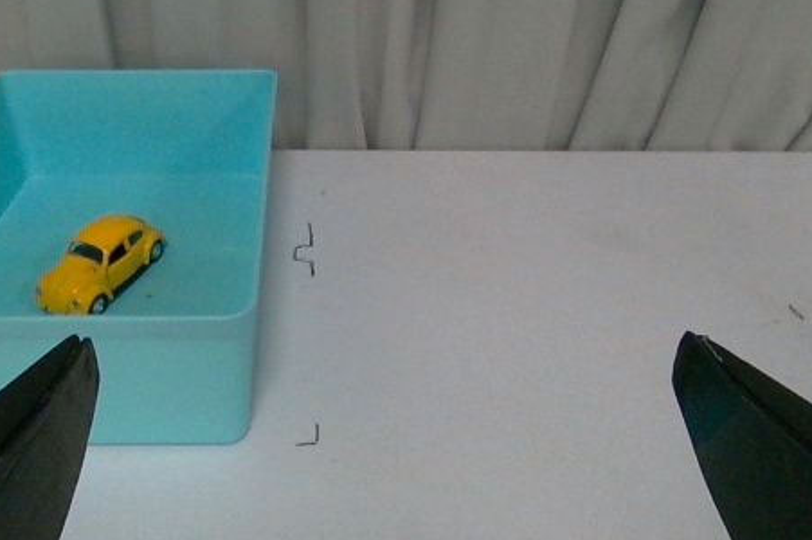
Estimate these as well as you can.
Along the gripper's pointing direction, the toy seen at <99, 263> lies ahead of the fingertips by 293 millimeters.
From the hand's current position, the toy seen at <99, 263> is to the left.
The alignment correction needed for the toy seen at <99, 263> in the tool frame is 141 millimeters left and 198 millimeters down.
